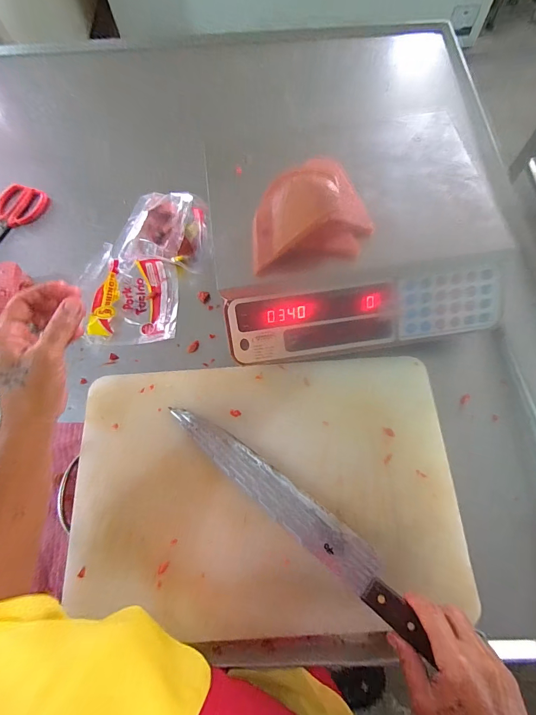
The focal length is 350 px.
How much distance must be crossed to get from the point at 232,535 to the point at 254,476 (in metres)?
0.067

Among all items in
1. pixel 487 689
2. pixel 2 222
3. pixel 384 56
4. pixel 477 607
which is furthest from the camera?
pixel 384 56

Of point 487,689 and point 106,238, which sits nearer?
point 487,689

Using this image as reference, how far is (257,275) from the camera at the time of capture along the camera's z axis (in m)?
0.418

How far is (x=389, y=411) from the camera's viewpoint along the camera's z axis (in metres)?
0.435

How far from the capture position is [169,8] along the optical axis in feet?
6.039

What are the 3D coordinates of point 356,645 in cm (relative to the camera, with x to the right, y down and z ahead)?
(9.5, 31.0, 37.9)

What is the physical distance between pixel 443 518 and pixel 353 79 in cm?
80.2

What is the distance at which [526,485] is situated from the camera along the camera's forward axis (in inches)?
16.95

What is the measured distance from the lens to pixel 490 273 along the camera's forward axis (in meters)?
0.427

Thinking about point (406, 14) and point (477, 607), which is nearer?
point (477, 607)

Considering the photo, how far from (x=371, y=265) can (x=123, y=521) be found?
0.418 metres

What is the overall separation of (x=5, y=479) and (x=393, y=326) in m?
0.426

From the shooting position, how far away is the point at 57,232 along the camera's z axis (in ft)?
2.000

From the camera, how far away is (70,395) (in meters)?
0.489

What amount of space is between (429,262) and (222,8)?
2.343 metres

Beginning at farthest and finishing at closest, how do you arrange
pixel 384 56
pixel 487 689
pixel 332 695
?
1. pixel 384 56
2. pixel 332 695
3. pixel 487 689

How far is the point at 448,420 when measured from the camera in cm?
46.1

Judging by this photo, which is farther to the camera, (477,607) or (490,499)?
(490,499)

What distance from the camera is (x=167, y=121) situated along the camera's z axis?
0.646 metres

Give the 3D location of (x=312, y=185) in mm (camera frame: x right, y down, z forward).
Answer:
(48, -187, 384)

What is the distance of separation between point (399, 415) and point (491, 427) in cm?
12.7

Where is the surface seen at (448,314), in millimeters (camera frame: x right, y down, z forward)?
(225, -54, 440)
